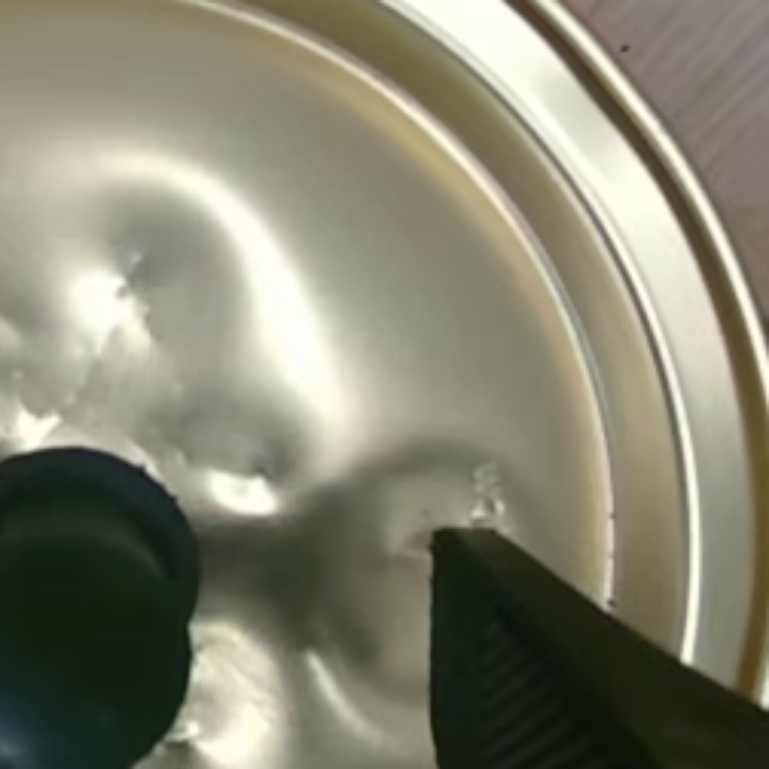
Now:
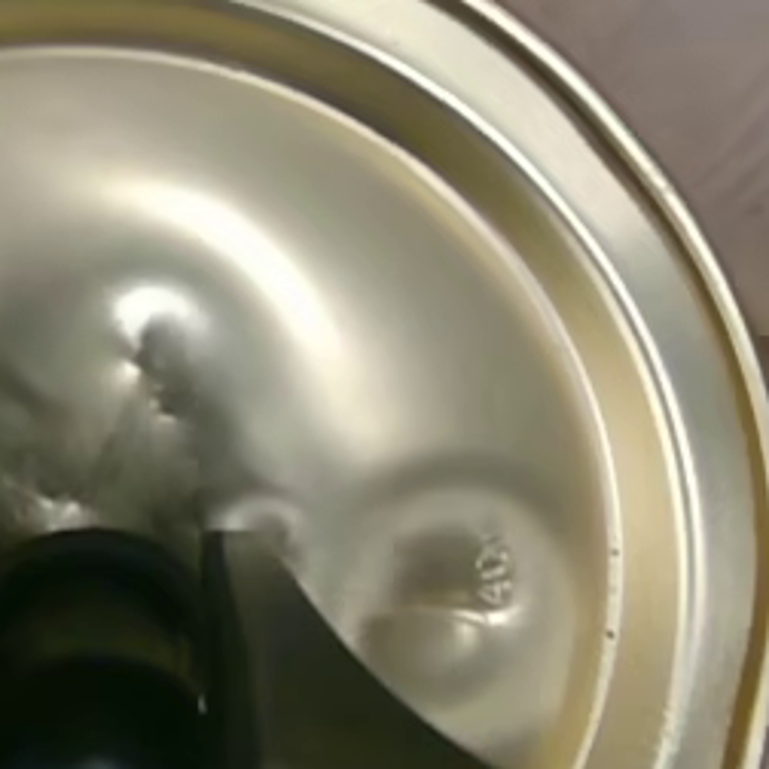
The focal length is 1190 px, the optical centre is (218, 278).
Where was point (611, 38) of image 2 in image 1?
[696, 86]
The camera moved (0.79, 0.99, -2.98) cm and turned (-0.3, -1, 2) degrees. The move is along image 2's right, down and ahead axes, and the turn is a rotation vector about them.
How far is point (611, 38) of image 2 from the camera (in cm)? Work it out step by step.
Same point in image 1: (696, 86)
Lens distortion: small
Corrected for the turn = (696, 86) rotated by (0.3, 1, -2) degrees = (714, 61)
Shift in x = 714 - 611 = 103 px
Pixels from centre = 714 - 218 = 496 px
Depth = (focal length * move right - pixels from centre * move ahead) / shift = (1190 * 0.79 - 496 * (-2.98)) / 103 = (940.1 - (-1478.08)) / 103 = 2418.18 / 103 = 23.5 cm
